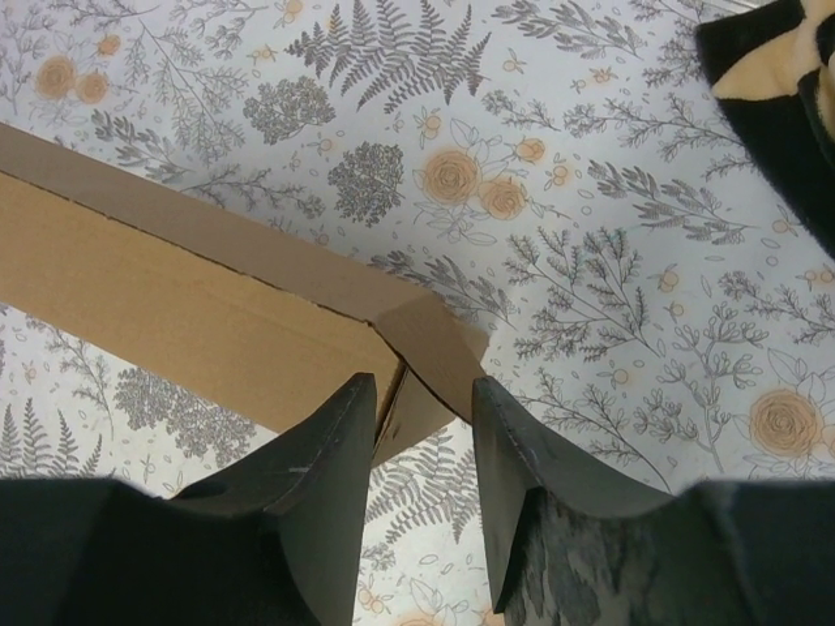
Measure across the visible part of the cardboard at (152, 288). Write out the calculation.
Actual size ~ 6.9 cm
Edges: (125, 359), (189, 196)
Size in the image = sqrt((189 - 125)**2 + (359 - 196)**2) = 175 px
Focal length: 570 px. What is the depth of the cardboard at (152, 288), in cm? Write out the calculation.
Distance from the camera = focal length * actual size / size in the image = 570 * 6.9 / 175 = 22.5 cm
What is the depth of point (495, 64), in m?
0.402
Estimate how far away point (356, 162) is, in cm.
41.2
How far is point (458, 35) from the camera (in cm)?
41.0
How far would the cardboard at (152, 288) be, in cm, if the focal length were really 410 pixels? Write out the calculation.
Distance from the camera = focal length * actual size / size in the image = 410 * 6.9 / 175 = 16.2 cm
